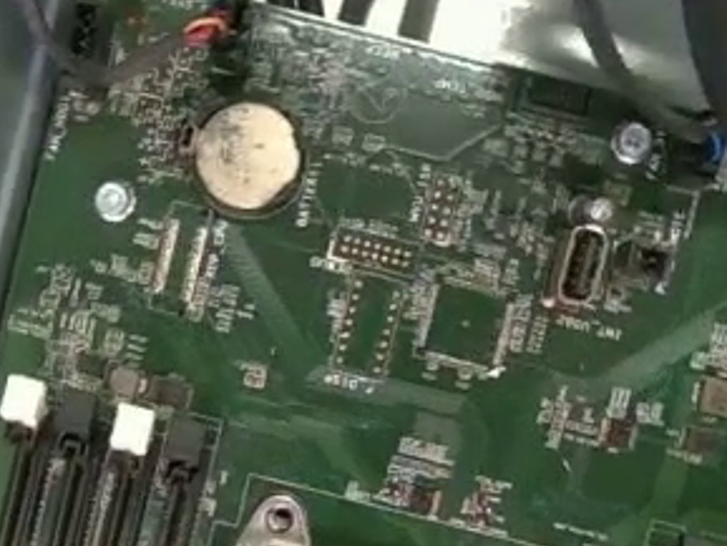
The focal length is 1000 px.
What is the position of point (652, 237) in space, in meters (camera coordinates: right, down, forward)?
(0.057, -0.007, 0.198)

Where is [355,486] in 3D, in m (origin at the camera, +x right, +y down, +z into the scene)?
(-0.002, 0.042, 0.195)

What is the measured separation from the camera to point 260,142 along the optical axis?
0.192 metres

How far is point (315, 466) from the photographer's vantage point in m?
0.195

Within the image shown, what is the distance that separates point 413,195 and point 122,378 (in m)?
0.068

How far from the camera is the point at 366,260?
0.648ft

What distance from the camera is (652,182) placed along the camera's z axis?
19.9 cm

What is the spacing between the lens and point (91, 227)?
0.198 metres

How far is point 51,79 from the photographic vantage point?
0.646 feet

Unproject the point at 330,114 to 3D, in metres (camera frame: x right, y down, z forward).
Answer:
(-0.006, -0.031, 0.199)

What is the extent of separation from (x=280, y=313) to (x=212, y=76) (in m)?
0.048

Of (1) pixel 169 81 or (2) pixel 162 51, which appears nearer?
(2) pixel 162 51

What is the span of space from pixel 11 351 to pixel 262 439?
0.053 m

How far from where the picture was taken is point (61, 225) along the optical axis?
0.198m

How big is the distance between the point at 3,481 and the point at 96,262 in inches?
1.86

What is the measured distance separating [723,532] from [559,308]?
0.182 ft

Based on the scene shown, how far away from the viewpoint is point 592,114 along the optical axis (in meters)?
0.199

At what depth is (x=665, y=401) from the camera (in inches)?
7.73

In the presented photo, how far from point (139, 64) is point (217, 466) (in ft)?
0.253
